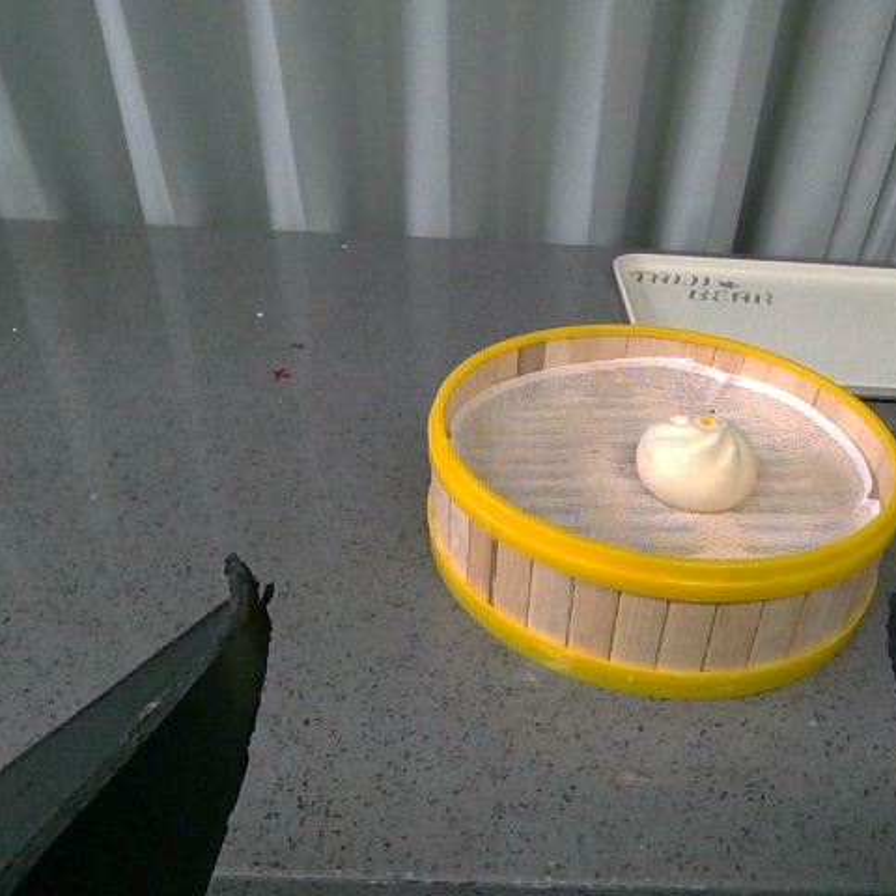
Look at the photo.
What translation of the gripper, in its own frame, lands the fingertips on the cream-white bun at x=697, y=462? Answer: Right 8.0 cm, down 10.3 cm, forward 21.9 cm
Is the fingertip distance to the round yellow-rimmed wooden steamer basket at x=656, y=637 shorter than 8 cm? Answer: No
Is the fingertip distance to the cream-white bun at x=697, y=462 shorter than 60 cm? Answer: Yes
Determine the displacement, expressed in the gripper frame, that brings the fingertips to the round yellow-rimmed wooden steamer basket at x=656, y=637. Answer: Right 4.8 cm, down 12.8 cm, forward 13.1 cm
